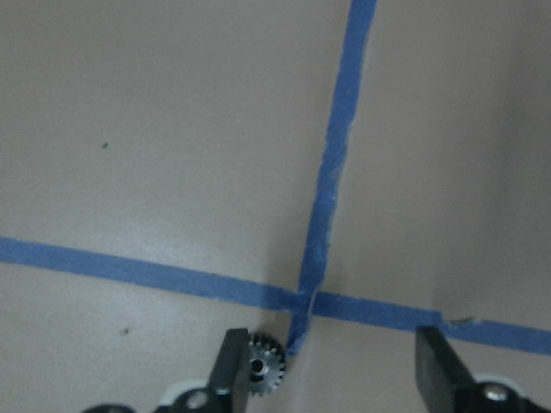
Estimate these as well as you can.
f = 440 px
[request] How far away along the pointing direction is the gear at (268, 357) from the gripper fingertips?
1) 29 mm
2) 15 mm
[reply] 2
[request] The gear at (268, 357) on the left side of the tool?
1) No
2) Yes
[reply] 2
